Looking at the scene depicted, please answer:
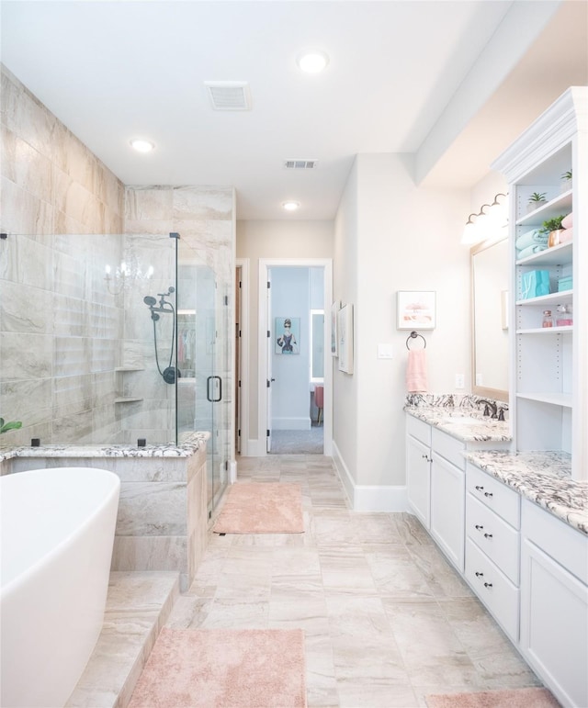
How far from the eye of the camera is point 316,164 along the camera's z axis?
351 centimetres

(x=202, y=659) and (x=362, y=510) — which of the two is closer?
(x=202, y=659)

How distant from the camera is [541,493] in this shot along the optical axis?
148 centimetres

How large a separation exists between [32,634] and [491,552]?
1731 mm

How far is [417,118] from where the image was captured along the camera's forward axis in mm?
2816

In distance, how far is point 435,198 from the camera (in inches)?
130

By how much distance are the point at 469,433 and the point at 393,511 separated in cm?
134

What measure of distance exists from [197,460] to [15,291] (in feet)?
4.57

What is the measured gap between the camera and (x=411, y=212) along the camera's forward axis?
331 centimetres

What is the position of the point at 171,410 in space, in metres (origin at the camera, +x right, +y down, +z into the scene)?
(-0.67, 0.31, 2.29)

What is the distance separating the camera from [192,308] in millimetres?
2682

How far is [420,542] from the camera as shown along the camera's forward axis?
278cm

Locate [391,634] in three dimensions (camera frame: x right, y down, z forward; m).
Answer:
(0.44, 1.26, 1.87)

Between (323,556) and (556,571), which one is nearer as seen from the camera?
(556,571)

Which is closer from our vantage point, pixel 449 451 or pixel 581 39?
pixel 581 39

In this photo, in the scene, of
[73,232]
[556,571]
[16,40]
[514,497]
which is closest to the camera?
[556,571]

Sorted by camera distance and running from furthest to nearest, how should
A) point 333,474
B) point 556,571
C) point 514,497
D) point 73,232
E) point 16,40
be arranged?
1. point 333,474
2. point 73,232
3. point 16,40
4. point 514,497
5. point 556,571

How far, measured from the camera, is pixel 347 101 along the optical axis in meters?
2.62

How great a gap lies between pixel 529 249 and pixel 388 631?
1.90m

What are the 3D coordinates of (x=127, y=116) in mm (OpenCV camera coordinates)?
(-1126, -1607, 2816)

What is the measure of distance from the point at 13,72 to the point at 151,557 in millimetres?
2806

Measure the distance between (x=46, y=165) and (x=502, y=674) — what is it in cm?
362

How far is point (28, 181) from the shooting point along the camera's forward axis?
252cm
